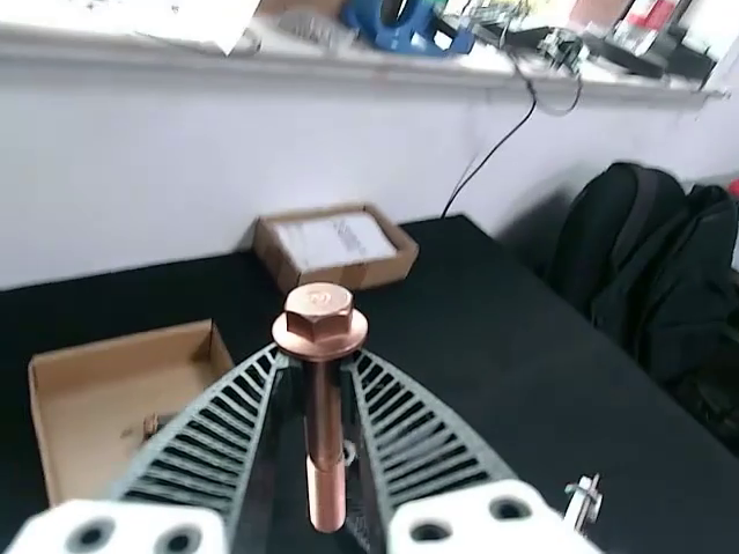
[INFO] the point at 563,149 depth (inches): 41.3
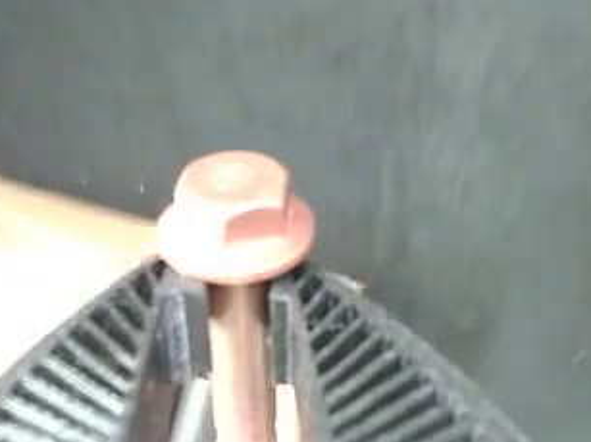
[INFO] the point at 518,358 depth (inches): 9.2
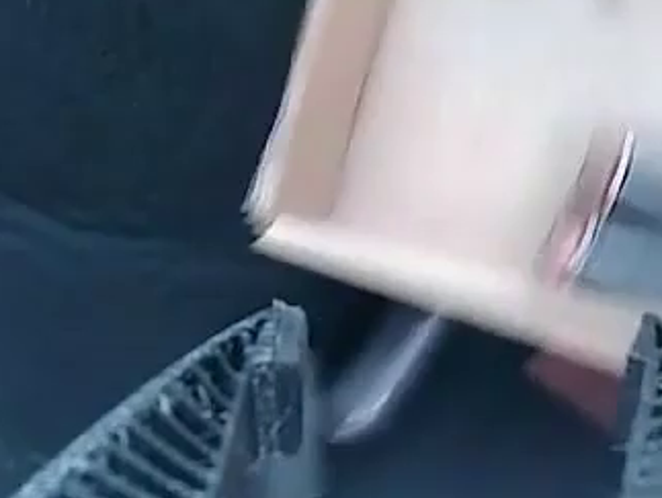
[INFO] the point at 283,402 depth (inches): 4.9
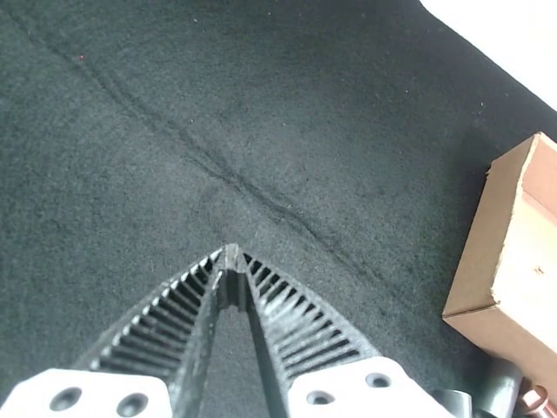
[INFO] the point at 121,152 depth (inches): 7.4
